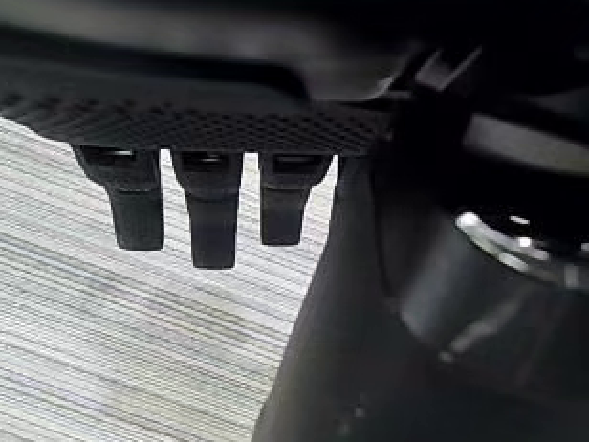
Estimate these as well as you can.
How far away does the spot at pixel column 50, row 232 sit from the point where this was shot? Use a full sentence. The distance from the camera to the spot at pixel column 50, row 232 is 62.4 cm.
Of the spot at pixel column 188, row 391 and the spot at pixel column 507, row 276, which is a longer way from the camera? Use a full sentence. Between the spot at pixel column 188, row 391 and the spot at pixel column 507, row 276, the greater distance from the camera belongs to the spot at pixel column 188, row 391.
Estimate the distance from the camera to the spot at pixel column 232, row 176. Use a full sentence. From where the picture was taken, the spot at pixel column 232, row 176 is about 13.9 cm away.
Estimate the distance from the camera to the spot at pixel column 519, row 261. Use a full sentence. The distance between the lens and the spot at pixel column 519, row 261 is 7.1 cm.
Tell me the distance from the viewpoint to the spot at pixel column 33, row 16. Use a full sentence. From the lens, the spot at pixel column 33, row 16 is about 6.1 cm away.
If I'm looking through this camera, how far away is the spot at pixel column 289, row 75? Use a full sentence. The camera sees the spot at pixel column 289, row 75 at a depth of 6.7 cm.
